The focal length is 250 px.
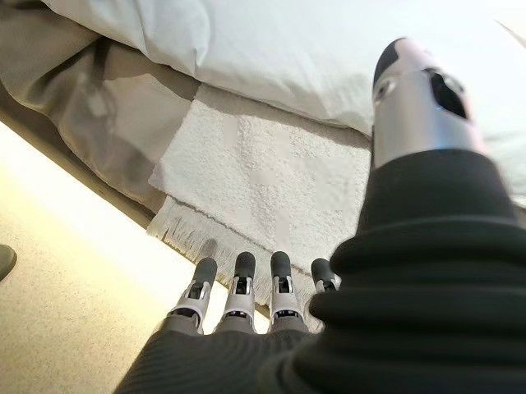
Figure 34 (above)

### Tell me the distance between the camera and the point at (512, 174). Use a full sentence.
From the lens, the point at (512, 174) is about 276mm away.

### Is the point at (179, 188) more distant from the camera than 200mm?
yes

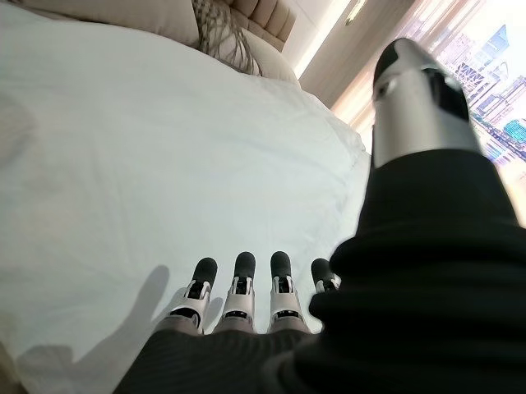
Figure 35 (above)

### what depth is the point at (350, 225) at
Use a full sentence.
Along the camera's viewing axis, the point at (350, 225) is 441mm out.

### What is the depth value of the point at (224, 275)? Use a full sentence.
The z-distance from the camera to the point at (224, 275) is 264mm.

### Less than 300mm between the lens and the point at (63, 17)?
no

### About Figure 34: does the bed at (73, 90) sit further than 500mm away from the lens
no

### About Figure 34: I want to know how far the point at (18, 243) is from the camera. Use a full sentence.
The point at (18, 243) appears at a camera distance of 463mm.

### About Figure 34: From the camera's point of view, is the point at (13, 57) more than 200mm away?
yes

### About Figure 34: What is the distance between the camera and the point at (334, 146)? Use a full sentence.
The distance between the lens and the point at (334, 146) is 301mm.

